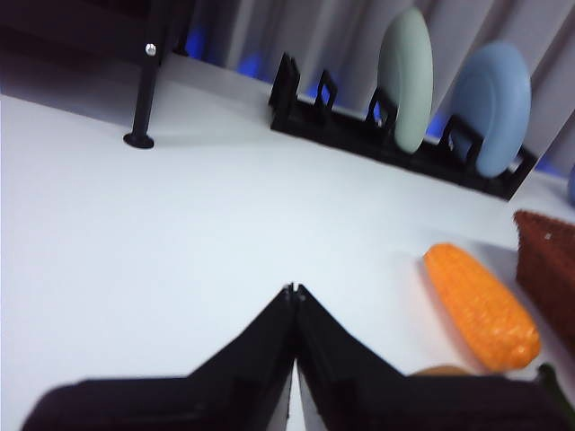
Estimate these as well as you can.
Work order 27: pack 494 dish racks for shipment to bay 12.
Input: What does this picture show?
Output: A white tabletop is seen past dark gripper fingers, with a black rack holding two plates at the back, a bright orange elongated object and a brown item at the right, and a black metal leg at the upper left.
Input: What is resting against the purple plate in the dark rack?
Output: There is no purple plate in the rack; the plates standing in it are pale green and light blue.
Input: How much is the distance from the spot at pixel column 452, row 176 to the smooth white tabletop near column 180, row 233? (Unit: millimetres) No need to be exact. Say it as you would aloud.
Output: Four hundred fifty-eight millimetres.
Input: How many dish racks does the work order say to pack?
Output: The work order says to pack 494 dish racks.
